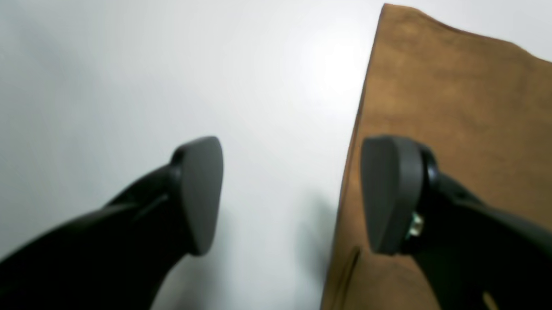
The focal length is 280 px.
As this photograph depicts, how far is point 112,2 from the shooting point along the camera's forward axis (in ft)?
0.69

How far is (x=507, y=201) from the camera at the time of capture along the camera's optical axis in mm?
165

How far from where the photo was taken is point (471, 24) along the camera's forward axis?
0.576 ft

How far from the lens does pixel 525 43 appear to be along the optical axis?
17.0 centimetres

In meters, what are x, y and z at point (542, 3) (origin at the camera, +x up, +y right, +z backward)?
(0.097, 0.170, -0.170)

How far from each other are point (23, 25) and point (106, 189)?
13.2 cm

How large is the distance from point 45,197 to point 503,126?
1.009 ft

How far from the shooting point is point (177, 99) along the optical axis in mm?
199

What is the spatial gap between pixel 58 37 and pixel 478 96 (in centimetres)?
28.5

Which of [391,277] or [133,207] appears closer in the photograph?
[133,207]

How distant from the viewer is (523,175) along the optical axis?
165 mm

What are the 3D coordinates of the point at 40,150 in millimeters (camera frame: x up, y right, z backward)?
(3, -162, -208)

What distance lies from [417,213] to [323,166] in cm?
10.6

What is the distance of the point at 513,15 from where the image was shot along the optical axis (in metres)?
0.17

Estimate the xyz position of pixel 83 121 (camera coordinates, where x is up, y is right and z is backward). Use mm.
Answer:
(23, -131, -205)

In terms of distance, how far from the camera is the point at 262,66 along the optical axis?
19.2 centimetres

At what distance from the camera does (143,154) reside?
198 mm

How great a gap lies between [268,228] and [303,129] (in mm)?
68

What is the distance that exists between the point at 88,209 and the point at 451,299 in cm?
21.7

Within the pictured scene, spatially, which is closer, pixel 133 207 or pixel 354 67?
pixel 133 207
